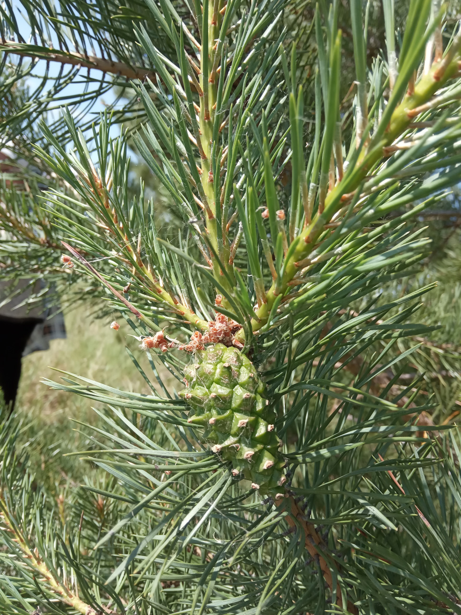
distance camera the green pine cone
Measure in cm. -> 15.9
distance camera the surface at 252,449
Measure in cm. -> 16.0
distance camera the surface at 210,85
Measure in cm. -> 16.7
